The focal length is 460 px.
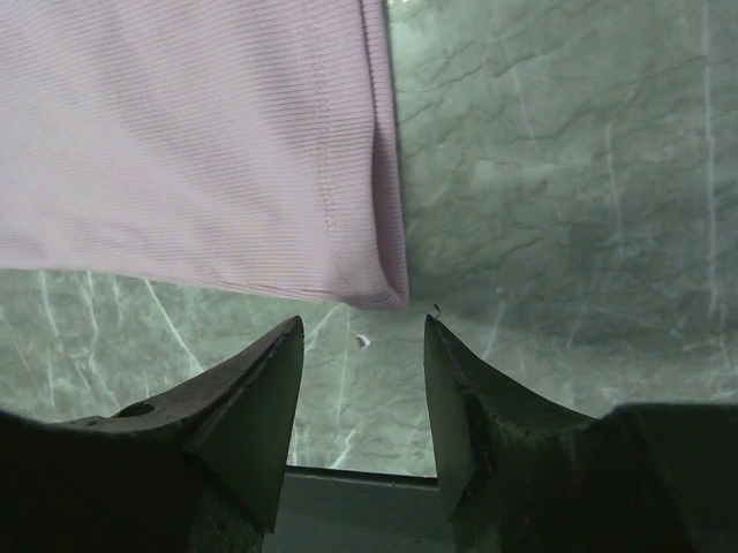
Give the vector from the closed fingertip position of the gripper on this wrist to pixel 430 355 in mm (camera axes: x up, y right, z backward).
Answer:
(-5, 20, 18)

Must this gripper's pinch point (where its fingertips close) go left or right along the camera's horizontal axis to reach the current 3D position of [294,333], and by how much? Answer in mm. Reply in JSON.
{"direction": "left", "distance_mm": 20}

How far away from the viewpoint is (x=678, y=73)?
0.110 metres

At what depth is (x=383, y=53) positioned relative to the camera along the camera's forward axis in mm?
128

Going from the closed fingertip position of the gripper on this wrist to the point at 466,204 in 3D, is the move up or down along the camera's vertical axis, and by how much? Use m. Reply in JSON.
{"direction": "up", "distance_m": 0.040}

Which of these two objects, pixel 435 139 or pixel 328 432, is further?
pixel 328 432

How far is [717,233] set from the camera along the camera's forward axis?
0.123m

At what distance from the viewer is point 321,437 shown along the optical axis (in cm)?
20.8

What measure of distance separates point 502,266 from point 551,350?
1.39 inches

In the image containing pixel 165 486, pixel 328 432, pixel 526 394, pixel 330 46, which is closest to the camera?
pixel 165 486

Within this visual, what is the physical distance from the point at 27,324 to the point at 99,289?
68 millimetres

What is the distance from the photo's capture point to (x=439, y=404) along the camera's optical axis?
0.369ft

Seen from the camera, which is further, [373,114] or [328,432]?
[328,432]

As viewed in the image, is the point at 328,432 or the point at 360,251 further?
the point at 328,432

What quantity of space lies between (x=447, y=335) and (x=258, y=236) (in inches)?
3.27

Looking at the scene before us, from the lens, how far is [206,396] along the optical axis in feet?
0.275

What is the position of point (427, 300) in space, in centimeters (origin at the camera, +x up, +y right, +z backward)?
(-0.9, 1.7, -15.9)

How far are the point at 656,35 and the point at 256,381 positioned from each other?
123mm

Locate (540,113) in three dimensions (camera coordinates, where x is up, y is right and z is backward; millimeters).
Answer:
(44, 44, -123)

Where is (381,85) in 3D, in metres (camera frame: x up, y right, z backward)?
(0.055, 0.001, -0.132)

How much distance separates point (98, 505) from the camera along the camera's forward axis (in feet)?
0.159

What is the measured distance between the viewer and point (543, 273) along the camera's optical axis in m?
0.143

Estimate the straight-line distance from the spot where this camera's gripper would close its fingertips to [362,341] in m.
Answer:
0.028

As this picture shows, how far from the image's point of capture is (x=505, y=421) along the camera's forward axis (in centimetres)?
6.8

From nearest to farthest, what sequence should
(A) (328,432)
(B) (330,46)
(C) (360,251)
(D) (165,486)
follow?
1. (D) (165,486)
2. (B) (330,46)
3. (C) (360,251)
4. (A) (328,432)

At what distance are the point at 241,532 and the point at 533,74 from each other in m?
0.127
